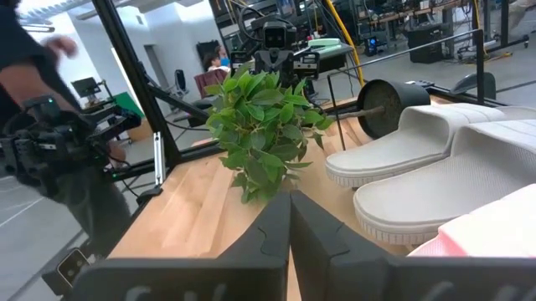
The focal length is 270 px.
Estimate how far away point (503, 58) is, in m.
3.514
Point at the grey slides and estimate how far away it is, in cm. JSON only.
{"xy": [402, 159], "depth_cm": 32.5}
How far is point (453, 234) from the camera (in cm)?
18.6
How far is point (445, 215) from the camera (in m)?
0.226
